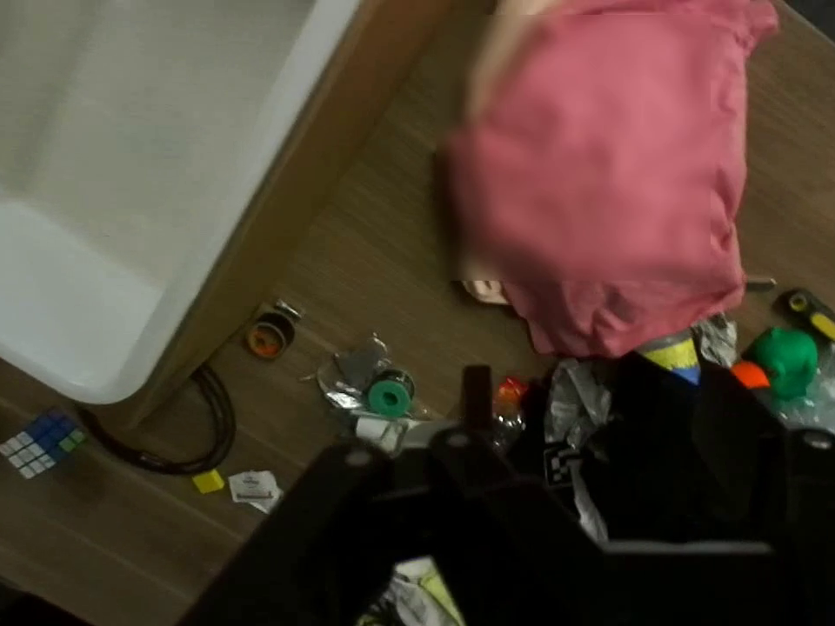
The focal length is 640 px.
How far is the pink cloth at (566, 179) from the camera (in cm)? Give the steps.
Real size ≈ 27.9 cm
Endpoints: (448, 179), (744, 179)
Size in pixels = 744 - 448 = 296 px
Distance from the camera = focal length · real size / size in pixels = 640 · 27.9 / 296 = 60.3 cm
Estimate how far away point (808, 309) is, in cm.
65.5
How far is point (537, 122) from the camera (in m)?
0.587
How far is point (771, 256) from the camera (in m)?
0.657
